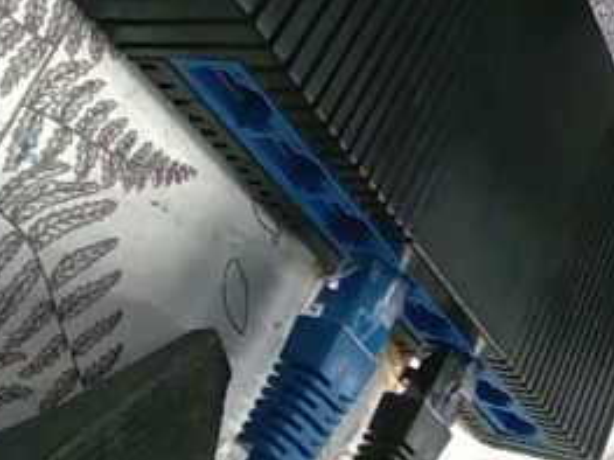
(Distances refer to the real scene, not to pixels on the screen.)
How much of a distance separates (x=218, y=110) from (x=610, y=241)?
97 mm

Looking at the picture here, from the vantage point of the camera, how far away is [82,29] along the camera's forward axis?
134 mm

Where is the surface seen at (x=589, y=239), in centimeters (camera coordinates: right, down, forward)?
(5.6, 0.2, 19.4)

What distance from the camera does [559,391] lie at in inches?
7.42

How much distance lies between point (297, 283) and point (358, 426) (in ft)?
0.111

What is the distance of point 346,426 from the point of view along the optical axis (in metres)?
0.185

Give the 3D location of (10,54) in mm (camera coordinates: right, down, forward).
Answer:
(-35, -21, 127)

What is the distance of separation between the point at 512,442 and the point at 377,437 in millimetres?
51

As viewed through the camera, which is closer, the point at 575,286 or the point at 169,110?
the point at 169,110

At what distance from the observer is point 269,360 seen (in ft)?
0.552

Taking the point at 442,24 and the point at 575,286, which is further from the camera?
the point at 575,286

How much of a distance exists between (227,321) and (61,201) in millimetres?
36

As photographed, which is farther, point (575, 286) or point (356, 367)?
point (575, 286)

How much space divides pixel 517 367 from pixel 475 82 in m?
0.053

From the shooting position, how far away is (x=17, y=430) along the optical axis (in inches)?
4.28

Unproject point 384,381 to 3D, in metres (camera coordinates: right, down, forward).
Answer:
(0.015, 0.029, 0.191)

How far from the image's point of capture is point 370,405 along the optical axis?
19.0 cm

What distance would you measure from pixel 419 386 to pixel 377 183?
0.047m

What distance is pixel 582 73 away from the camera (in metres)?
0.184

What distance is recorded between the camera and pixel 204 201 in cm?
15.3

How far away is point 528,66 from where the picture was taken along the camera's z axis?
0.552ft
